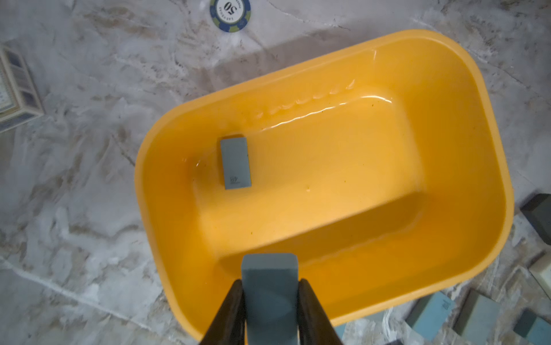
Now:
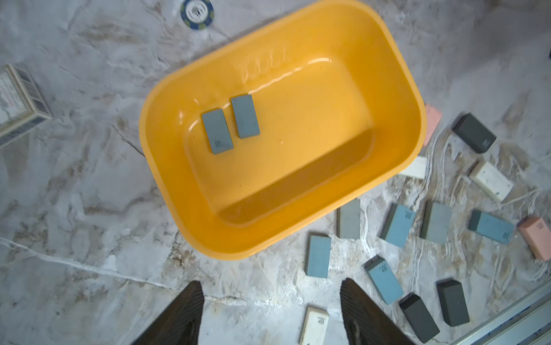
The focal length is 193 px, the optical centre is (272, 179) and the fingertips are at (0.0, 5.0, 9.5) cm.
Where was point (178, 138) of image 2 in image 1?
[183, 169]
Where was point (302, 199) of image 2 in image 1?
[322, 265]
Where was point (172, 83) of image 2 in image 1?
[185, 114]
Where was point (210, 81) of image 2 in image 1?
[234, 110]
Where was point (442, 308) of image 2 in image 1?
out of view
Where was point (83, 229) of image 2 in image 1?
[66, 249]
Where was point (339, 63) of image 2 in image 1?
[398, 105]
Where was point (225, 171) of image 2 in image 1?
[236, 213]
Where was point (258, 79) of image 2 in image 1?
[293, 110]
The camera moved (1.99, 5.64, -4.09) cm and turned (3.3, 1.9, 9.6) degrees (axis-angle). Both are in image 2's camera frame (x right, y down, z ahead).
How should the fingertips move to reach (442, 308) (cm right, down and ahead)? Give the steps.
Same point in image 1: out of view, so can't triangulate
Depth ≈ 23.0 cm
Right of the camera ≈ 20.4 cm
Down from the camera ≈ 14.3 cm
From the fingertips = (right, down, depth) - fingertips = (20.4, 14.3, 23.0) - (0.0, 5.0, 9.5) = (20.4, 9.3, 13.5) cm
Between the fingers? no
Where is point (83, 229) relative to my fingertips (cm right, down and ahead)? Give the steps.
Same point in image 1: (66, 249)
Lens distortion: small
Corrected for the turn = (66, 249) rotated by (-3.3, -1.9, -9.6) degrees = (62, 301)
Parallax in y = 301 - 229 = 72 px
Pixels from centre = 301 - 179 = 122 px
Depth = (focal length × move down - pixels from centre × move ahead) / parallax = (193 × 5.64 - 122 × (-4.09)) / 72 = (1088.52 - (-498.98)) / 72 = 1587.5 / 72 = 22.0 cm
Right of the camera ≈ -21.6 cm
Down from the camera ≈ 5.3 cm
From the fingertips = (right, down, depth) - fingertips = (-21.6, 5.3, 22.0) - (0.0, 5.0, 9.5) = (-21.6, 0.3, 12.5) cm
Between the fingers? no
